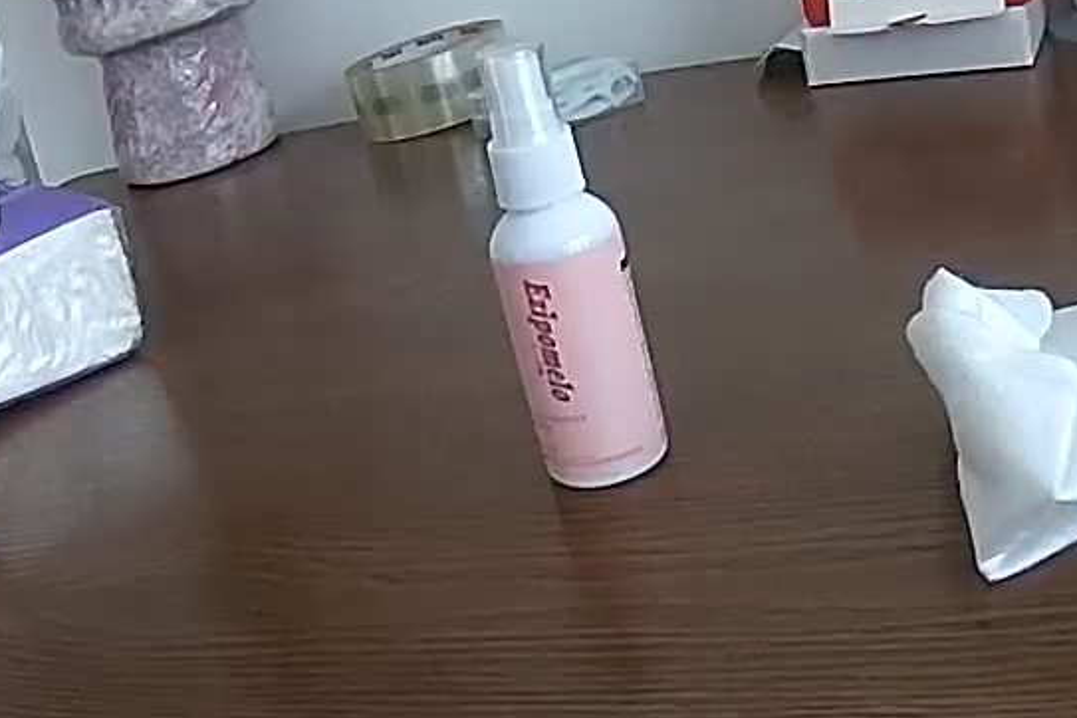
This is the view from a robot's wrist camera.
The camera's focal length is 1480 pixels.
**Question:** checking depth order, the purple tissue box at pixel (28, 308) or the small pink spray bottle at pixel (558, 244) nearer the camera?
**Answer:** small pink spray bottle

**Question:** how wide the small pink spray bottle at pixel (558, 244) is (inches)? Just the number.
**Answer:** 1.3

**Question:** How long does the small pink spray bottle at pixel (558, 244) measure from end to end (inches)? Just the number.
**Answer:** 4.5

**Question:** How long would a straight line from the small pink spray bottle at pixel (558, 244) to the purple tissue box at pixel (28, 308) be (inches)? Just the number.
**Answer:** 11.1

